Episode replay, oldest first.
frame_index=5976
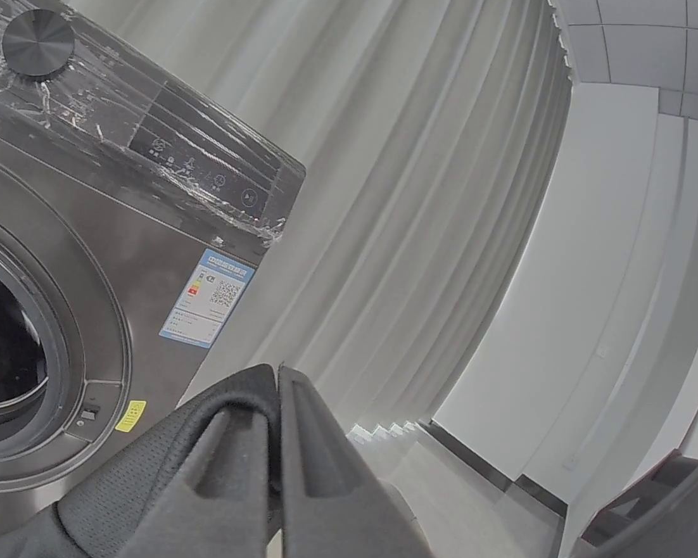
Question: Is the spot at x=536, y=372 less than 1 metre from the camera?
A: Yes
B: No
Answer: B: No

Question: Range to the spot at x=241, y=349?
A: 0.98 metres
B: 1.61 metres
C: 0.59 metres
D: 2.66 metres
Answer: A: 0.98 metres

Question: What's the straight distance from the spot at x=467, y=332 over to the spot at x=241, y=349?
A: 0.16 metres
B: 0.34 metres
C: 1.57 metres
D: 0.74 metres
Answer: C: 1.57 metres

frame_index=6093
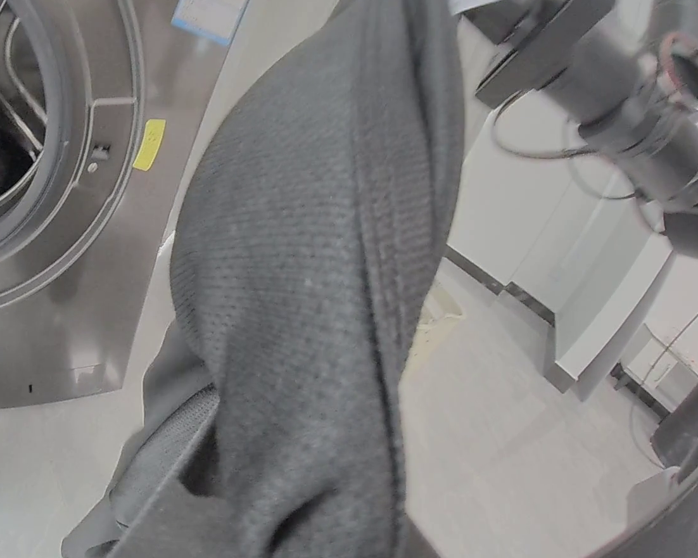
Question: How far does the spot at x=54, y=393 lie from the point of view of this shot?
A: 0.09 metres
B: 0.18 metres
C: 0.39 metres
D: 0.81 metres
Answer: C: 0.39 metres

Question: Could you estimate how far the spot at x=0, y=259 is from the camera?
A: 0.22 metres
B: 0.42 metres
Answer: A: 0.22 metres

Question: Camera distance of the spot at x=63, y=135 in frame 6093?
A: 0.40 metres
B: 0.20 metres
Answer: B: 0.20 metres

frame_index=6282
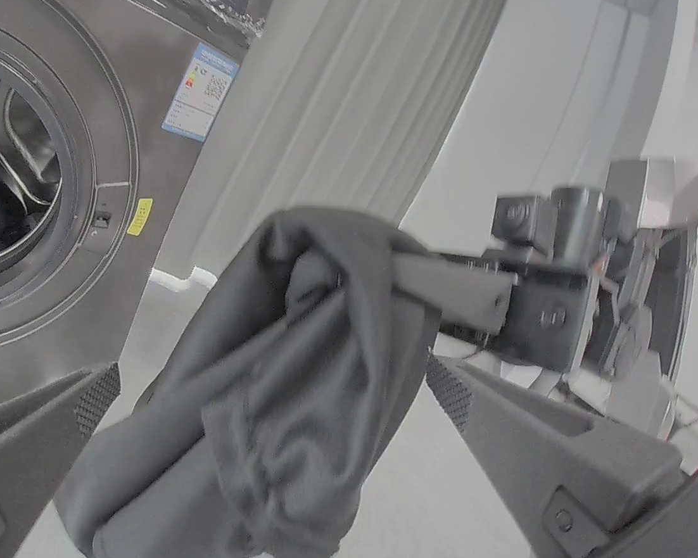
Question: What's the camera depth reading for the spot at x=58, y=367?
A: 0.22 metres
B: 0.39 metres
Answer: B: 0.39 metres

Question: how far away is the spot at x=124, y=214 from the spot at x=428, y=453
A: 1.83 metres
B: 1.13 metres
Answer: B: 1.13 metres

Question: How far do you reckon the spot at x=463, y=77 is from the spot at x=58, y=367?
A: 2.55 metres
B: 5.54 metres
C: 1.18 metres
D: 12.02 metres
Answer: A: 2.55 metres

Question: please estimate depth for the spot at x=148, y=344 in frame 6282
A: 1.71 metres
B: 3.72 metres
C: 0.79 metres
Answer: C: 0.79 metres

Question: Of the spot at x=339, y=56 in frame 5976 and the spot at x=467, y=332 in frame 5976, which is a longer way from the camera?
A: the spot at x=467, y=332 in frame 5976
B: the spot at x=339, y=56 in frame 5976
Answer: A: the spot at x=467, y=332 in frame 5976

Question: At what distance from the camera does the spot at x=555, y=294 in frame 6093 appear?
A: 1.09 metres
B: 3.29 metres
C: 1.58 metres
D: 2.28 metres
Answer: D: 2.28 metres

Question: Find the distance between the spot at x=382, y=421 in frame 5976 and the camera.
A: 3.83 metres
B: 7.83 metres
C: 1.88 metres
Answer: C: 1.88 metres

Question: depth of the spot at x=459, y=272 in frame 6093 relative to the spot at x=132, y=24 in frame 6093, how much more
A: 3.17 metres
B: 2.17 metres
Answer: B: 2.17 metres

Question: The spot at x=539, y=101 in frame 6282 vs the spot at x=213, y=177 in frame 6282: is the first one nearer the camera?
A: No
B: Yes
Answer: A: No

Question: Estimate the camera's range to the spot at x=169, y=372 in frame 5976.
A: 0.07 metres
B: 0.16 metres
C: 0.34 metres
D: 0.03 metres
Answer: C: 0.34 metres

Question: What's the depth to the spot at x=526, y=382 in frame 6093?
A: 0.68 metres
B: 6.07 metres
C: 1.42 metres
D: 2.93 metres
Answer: C: 1.42 metres

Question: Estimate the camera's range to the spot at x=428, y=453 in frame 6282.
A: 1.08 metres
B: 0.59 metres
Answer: A: 1.08 metres

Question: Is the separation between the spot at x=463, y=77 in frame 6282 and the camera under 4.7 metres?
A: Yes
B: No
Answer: A: Yes

